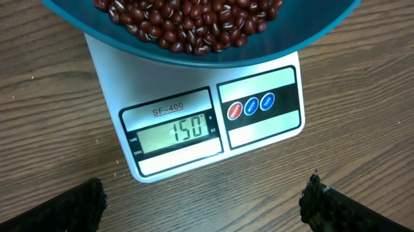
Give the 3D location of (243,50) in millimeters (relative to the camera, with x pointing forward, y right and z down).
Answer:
(110, 19, -35)

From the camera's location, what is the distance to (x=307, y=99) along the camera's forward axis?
0.201 metres

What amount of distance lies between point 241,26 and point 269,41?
22 mm

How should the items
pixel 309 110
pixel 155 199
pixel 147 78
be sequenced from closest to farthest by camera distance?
1. pixel 147 78
2. pixel 155 199
3. pixel 309 110

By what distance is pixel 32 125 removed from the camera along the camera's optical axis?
6.17 inches

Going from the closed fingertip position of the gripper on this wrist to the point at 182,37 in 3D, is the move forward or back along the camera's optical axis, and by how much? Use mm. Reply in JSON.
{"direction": "forward", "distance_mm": 19}

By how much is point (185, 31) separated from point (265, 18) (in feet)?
0.171

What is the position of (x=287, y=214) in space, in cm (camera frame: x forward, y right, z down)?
(20.8, 8.0, 9.8)

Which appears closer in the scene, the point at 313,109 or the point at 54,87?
the point at 54,87

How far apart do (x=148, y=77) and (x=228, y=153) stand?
3.43 inches

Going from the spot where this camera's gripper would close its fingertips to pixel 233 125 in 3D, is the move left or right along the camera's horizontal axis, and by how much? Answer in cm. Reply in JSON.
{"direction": "right", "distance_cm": 2.2}

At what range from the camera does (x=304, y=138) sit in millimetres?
204

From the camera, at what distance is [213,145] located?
170 millimetres

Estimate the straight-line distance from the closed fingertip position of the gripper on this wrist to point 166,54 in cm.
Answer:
7.2

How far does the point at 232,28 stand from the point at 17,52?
0.509 ft

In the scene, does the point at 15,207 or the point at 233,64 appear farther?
the point at 15,207

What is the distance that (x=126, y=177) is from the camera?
174 mm

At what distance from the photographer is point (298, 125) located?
18.4 cm

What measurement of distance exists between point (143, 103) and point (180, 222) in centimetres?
11.2

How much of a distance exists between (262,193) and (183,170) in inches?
3.32

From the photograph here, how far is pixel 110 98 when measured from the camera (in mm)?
147

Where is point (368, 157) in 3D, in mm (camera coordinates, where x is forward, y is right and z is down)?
(222, 173, 44)

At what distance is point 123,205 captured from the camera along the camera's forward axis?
0.575 feet

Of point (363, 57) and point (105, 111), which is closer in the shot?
point (105, 111)

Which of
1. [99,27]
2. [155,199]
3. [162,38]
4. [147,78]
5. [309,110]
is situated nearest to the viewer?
[99,27]

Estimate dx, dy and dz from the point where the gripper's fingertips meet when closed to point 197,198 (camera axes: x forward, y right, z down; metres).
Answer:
(0.093, -0.008, 0.040)

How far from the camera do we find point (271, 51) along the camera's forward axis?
3.75 inches
